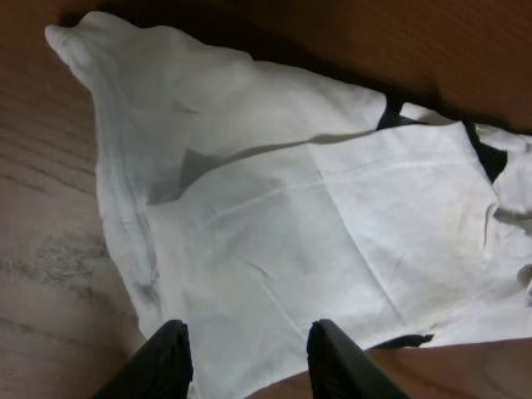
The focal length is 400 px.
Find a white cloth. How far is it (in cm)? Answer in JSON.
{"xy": [291, 218], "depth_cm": 19.2}
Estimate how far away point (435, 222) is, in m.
0.216
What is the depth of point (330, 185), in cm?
19.6
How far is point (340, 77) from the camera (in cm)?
20.8
